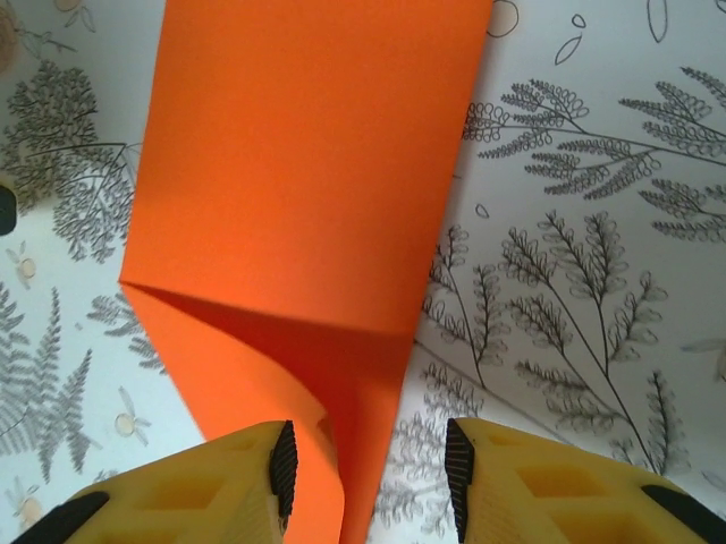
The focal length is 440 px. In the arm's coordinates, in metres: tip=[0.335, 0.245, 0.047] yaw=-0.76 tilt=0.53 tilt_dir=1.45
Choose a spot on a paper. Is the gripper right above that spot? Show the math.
Paper: at (306, 170)
Where the gripper would land: (409, 394)
Gap right in the image ~ -0.027 m
Gap up in the image ~ 0.064 m
Image right, in the arm's axes = (cos(yaw), sin(yaw)) = (cos(-0.76), sin(-0.76)) = (0.725, -0.689)
Image up, in the arm's axes = (-sin(yaw), cos(yaw)) = (0.689, 0.725)
Move = gap right * image right + gap up * image up = -0.027 * (0.725, -0.689) + 0.064 * (0.689, 0.725) = (0.025, 0.065) m
New position = tip + move = (0.335, 0.245) + (0.025, 0.065) = (0.360, 0.310) m
Distance to move = sqrt(0.025**2 + 0.065**2) = 0.070 m
Lined up (within 0.02 m)? 0.070 >= 0.02, so no
